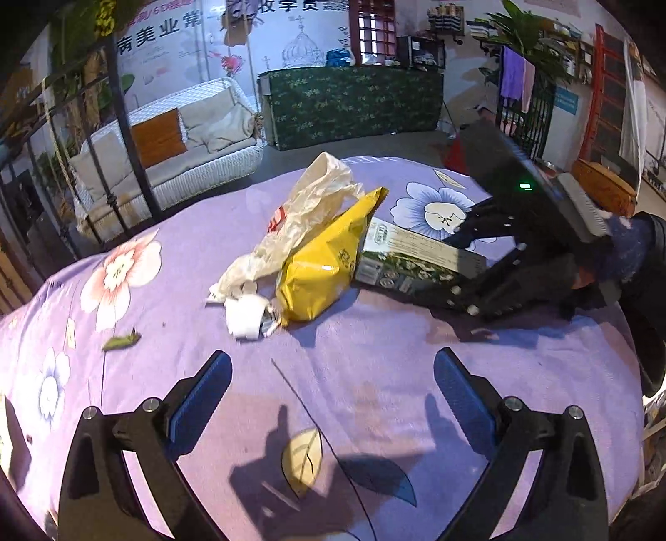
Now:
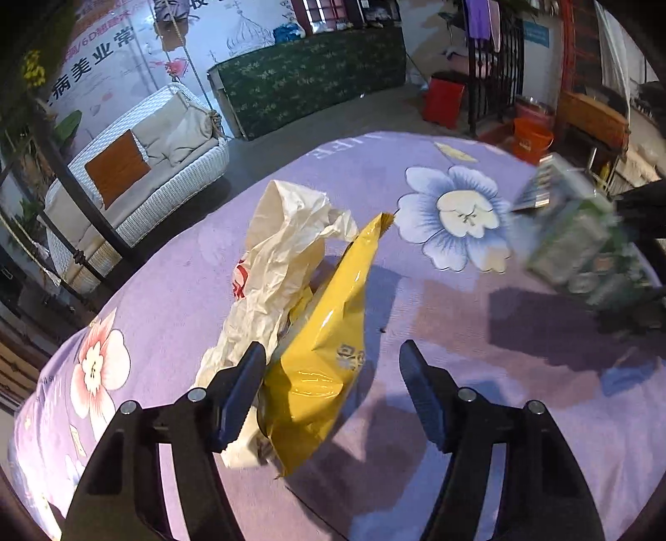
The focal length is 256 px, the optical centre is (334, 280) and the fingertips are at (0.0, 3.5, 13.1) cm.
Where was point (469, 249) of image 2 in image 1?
[441, 238]
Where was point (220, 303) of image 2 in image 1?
[255, 236]
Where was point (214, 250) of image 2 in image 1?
[256, 204]
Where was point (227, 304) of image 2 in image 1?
[261, 237]
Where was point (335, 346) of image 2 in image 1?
[339, 247]
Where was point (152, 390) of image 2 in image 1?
[173, 287]
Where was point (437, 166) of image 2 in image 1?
[431, 185]
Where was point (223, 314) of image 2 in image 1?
[256, 242]
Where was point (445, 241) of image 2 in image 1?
[425, 230]
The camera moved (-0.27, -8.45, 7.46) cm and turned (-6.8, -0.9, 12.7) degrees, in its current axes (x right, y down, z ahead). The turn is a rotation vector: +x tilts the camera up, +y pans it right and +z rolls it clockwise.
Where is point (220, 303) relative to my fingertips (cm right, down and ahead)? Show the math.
Same point in image 1: (255, 236)
Lens distortion: small
With the camera's turn undone = (255, 236) rotated by (6.8, 0.9, -12.7) degrees = (246, 223)
Parallax in y = 223 - 303 = -80 px
Pixels from centre = 223 - 280 = -57 px
Depth = (focal length * move down - pixels from centre * move ahead) / parallax = (256 * (-8.45) - (-57) * 7.46) / (-80) = (-2163.2 - (-425.22)) / (-80) = -1737.98 / (-80) = 21.7 cm
Right of the camera ~ -10.4 cm
Down from the camera ~ 2.1 cm
Offset = (right, down, depth) - fingertips = (-10.4, 2.1, 21.7) - (0.0, 3.5, 13.1) = (-10.4, -1.4, 8.6) cm
Between the fingers? no
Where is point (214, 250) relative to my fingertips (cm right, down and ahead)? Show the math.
Same point in image 1: (256, 204)
Lens distortion: small
With the camera's turn undone = (256, 204) rotated by (6.8, 0.9, -12.7) degrees = (239, 190)
Parallax in y = 190 - 250 = -60 px
Pixels from centre = 190 - 280 = -90 px
Depth = (focal length * move down - pixels from centre * move ahead) / parallax = (256 * (-8.45) - (-90) * 7.46) / (-60) = (-2163.2 - (-671.4)) / (-60) = -1491.8 / (-60) = 24.9 cm
Right of the camera ~ -12.8 cm
Down from the camera ~ -3.1 cm
Offset = (right, down, depth) - fingertips = (-12.8, -3.1, 24.9) - (0.0, 3.5, 13.1) = (-12.8, -6.6, 11.8) cm
Between the fingers? no
